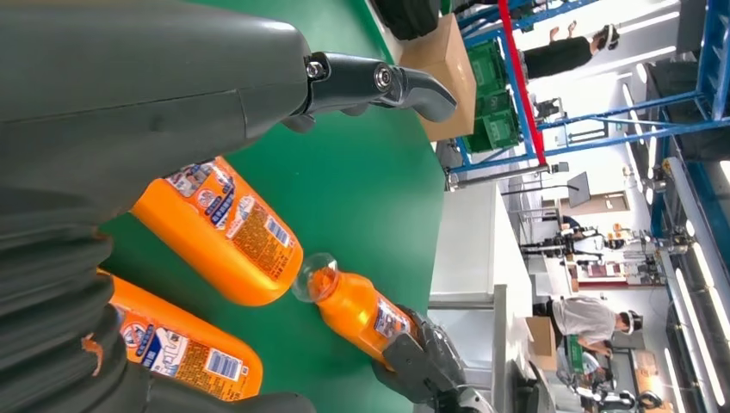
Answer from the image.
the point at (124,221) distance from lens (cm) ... 28.2
